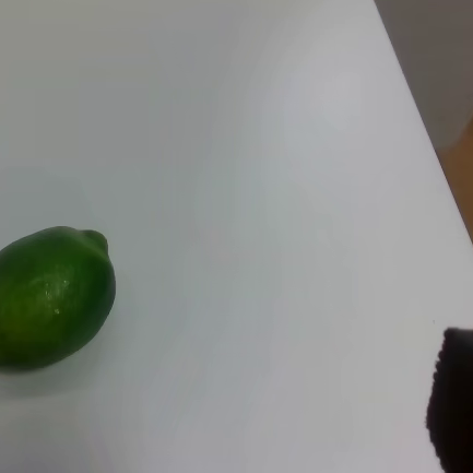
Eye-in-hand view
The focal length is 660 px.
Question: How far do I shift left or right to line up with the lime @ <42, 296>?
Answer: 5.1 centimetres left.

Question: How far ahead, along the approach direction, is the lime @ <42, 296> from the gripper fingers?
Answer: 19.5 centimetres.

